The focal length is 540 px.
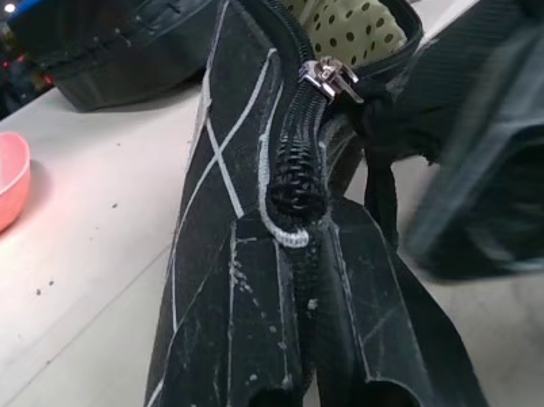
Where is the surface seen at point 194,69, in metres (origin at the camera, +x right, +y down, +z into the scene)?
(-0.061, -0.106, 0.416)

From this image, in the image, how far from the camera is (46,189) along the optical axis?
0.381 metres

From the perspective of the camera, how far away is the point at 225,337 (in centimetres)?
6.2

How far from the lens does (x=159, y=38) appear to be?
15.64 inches

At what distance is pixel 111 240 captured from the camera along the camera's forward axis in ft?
0.940

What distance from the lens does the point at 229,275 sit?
69 mm

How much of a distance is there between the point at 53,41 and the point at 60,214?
0.655 feet

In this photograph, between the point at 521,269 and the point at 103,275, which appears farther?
the point at 103,275

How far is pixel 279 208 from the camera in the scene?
0.263 feet

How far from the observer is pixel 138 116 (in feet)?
1.456

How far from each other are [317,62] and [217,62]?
0.141ft

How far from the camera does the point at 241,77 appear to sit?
0.126 m

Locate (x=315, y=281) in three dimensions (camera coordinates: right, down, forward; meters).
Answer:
(0.006, 0.011, 0.073)

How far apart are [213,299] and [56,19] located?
43.7 cm

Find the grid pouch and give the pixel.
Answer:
[233, 217]

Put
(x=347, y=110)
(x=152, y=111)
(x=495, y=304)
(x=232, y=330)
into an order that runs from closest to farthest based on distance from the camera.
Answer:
(x=232, y=330) → (x=347, y=110) → (x=495, y=304) → (x=152, y=111)

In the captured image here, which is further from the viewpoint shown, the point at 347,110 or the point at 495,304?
the point at 495,304

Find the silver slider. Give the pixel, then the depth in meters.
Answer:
(329,83), 0.106 meters

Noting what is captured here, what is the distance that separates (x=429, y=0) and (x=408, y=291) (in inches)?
15.80
